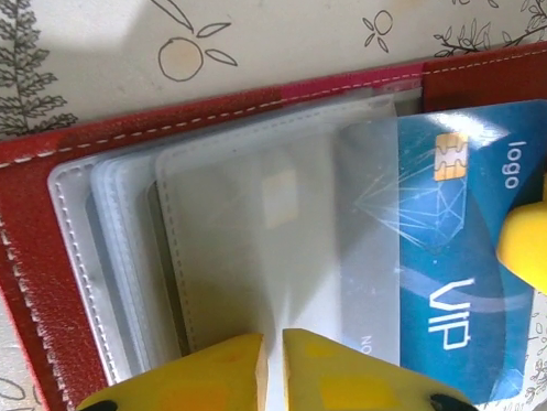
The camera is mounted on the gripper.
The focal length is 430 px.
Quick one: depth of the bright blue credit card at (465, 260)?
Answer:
roughly 110 mm
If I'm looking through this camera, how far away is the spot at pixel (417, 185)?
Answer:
roughly 100 mm
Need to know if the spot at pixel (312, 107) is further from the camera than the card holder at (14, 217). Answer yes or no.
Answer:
yes
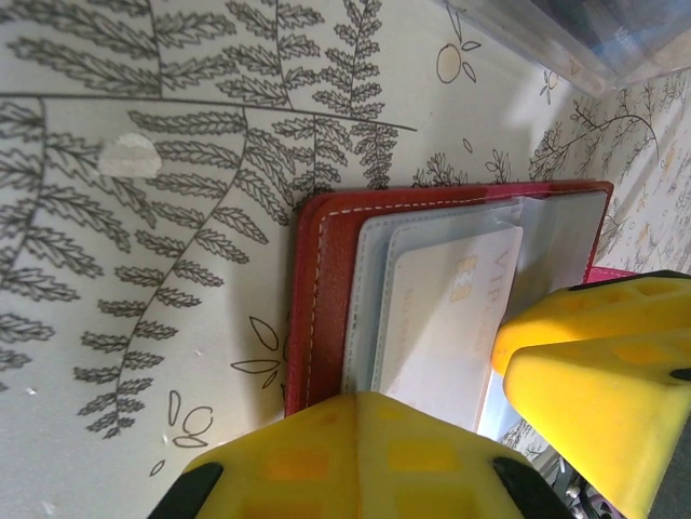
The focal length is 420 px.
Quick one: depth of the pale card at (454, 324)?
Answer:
roughly 113 mm
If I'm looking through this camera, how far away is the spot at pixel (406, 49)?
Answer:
roughly 81 mm
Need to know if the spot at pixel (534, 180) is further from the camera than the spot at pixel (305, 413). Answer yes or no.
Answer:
yes
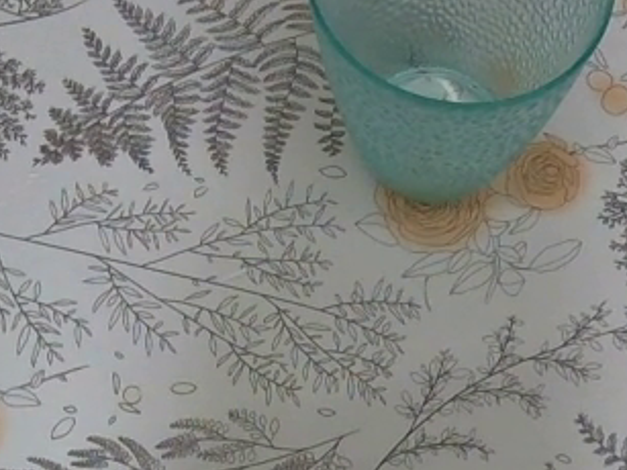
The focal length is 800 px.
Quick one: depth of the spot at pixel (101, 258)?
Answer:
roughly 284 mm
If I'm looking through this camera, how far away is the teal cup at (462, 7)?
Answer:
roughly 264 mm
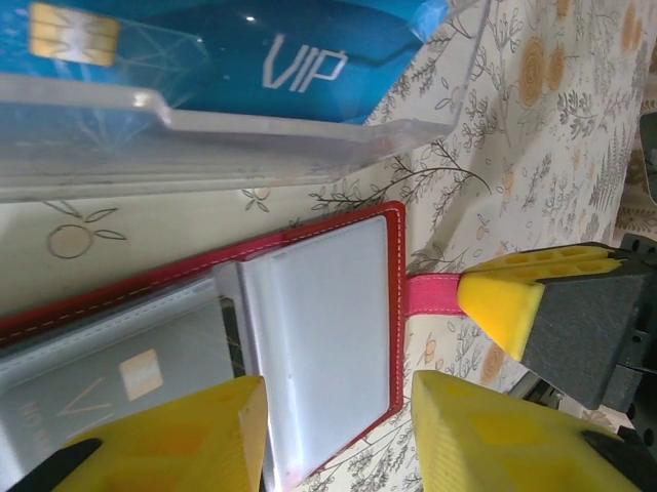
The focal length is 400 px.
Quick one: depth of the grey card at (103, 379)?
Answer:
roughly 89 mm
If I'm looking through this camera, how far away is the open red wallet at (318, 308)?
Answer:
roughly 140 mm
